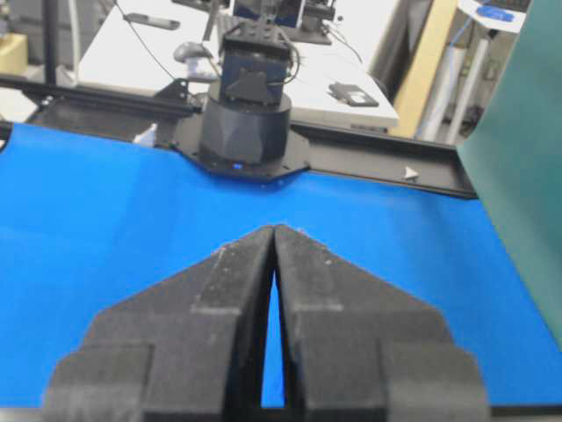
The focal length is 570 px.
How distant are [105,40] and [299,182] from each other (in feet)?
2.201

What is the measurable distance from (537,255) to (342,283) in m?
0.613

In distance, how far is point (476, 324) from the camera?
60.8 centimetres

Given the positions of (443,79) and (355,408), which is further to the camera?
(443,79)

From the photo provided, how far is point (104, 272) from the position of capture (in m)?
0.565

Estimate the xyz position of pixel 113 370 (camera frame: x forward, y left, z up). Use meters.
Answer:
(0.078, 0.022, -0.021)

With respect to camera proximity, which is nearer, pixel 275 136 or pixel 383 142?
pixel 275 136

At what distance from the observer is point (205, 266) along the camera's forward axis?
0.115 meters

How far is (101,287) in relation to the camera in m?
0.546

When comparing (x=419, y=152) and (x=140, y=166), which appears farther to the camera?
(x=419, y=152)

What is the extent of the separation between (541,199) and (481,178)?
0.502 feet

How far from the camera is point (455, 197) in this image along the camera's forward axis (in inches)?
33.63

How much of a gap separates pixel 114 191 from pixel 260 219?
0.181m

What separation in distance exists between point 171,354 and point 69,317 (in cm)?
46.3

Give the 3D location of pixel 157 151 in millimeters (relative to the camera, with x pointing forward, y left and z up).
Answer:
(802, 168, 95)

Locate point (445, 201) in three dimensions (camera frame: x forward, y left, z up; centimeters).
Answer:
(83.8, -24.7, 2.6)

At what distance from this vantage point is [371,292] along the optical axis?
99mm

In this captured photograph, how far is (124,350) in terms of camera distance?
0.262 ft

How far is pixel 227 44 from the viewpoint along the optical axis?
694 mm

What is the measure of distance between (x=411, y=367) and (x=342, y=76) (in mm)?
1326

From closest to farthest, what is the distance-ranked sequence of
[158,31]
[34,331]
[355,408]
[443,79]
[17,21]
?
[355,408]
[34,331]
[158,31]
[443,79]
[17,21]

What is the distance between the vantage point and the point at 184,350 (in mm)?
80

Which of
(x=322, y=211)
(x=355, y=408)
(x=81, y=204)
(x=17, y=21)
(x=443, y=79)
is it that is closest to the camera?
(x=355, y=408)
